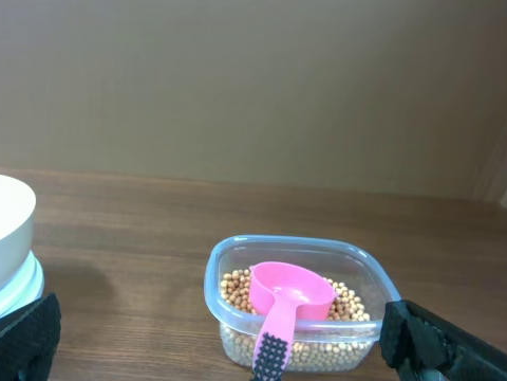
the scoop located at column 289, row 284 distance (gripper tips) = 242 millimeters
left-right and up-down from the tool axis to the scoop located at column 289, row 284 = right 58 millimeters, then down 144 millimeters
